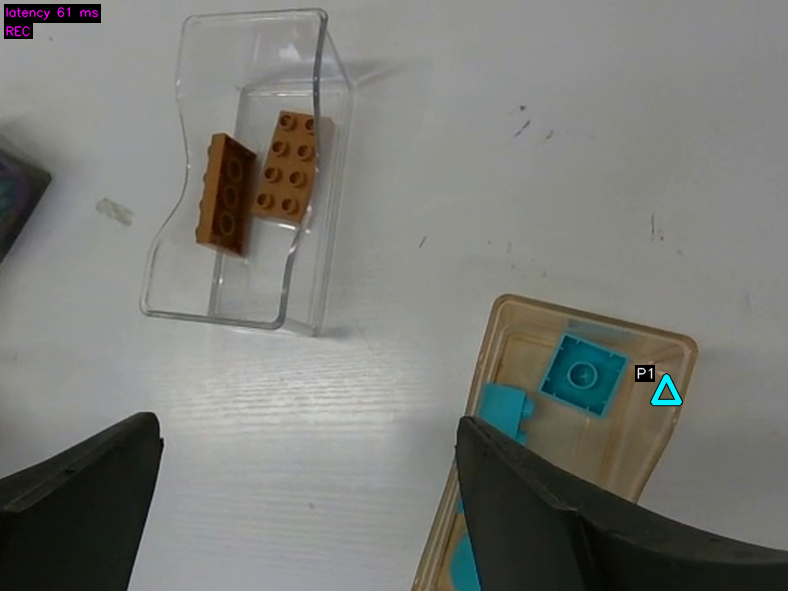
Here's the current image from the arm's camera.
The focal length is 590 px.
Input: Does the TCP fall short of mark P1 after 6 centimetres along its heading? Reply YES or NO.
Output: YES.
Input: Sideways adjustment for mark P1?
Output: Just about 15.3 centimetres right.
